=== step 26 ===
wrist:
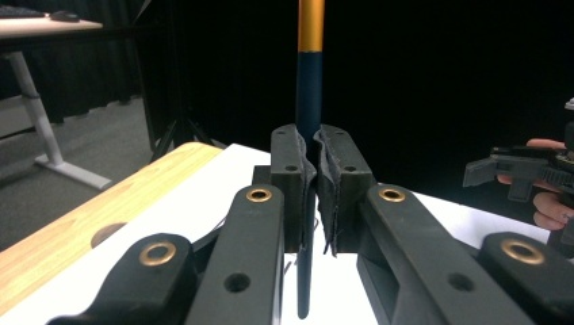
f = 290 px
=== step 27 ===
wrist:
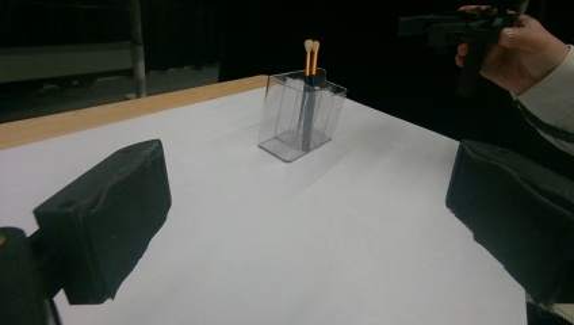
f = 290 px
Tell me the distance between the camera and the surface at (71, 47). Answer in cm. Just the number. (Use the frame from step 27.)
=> 145.3
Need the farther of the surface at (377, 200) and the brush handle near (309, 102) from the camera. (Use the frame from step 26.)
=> brush handle near (309, 102)
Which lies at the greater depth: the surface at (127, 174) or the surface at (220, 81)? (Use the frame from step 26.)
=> surface at (127, 174)
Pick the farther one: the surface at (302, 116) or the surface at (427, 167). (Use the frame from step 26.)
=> surface at (427, 167)
